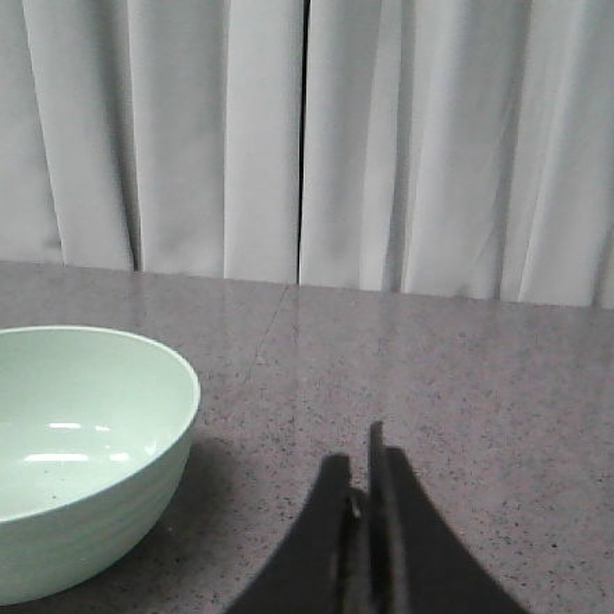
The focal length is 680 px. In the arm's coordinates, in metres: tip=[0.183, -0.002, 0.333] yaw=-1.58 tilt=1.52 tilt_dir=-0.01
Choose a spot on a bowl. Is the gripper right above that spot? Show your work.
Bowl: at (52, 430)
Spot straight below the gripper: below the image
Gap right in the image: about -0.204 m
Gap up in the image: about 0.305 m
Image right, in the arm's axes = (cos(yaw), sin(yaw)) = (cos(-1.58), sin(-1.58)) = (-0.009, -1.000)
Image up, in the arm's axes = (-sin(yaw), cos(yaw)) = (1.000, -0.009)
Move = gap right * image right + gap up * image up = -0.204 * (-0.009, -1.000) + 0.305 * (1.000, -0.009) = (0.307, 0.201) m
New position = tip + move = (0.183, -0.002) + (0.307, 0.201) = (0.490, 0.199) m
Length of the move = sqrt(0.307^2 + 0.201^2) = 0.367 m
Lined up (within 0.02 m)? 0.367 >= 0.02, so no
